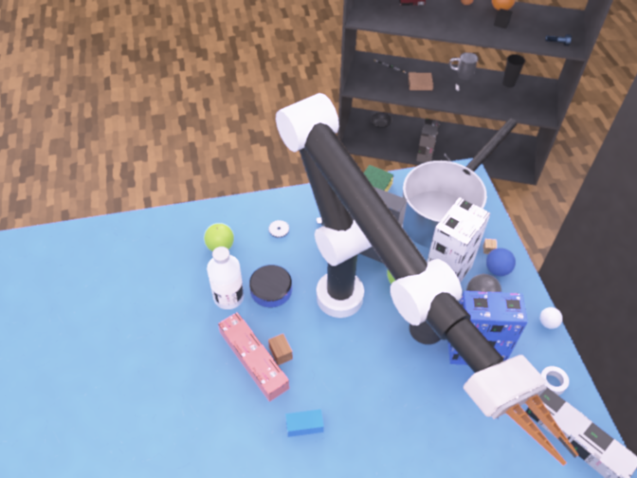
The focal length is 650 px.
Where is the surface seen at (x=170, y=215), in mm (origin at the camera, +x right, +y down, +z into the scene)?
(-328, -51, 1416)

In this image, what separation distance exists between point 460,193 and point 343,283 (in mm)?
403

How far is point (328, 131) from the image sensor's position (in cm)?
102.0

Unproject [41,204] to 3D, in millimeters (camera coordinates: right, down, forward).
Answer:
(-1126, -141, 2591)

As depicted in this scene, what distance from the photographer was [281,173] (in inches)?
106.63

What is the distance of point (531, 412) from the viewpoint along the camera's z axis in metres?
1.14

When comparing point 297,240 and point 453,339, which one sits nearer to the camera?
point 453,339

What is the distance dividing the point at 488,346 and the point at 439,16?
1.73 meters

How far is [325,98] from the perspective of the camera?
1036mm

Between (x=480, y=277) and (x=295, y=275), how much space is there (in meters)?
0.37

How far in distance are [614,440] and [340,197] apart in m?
0.61

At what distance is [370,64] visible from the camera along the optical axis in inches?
104.21

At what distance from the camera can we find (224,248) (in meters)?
1.18

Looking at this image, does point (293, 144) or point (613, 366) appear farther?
point (613, 366)

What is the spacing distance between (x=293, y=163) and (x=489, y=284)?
161.9 centimetres

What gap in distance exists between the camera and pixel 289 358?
1.20 m

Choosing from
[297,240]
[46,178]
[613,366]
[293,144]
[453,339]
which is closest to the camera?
[453,339]

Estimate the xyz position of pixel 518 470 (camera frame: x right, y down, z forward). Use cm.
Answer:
(33.5, 38.8, 109.0)

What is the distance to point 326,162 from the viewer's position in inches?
39.54

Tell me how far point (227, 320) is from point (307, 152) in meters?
0.38

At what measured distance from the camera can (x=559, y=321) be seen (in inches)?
48.42

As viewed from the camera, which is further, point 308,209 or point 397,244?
point 308,209

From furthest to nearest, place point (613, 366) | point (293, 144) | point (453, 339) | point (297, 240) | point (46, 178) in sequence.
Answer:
point (46, 178) → point (613, 366) → point (297, 240) → point (293, 144) → point (453, 339)
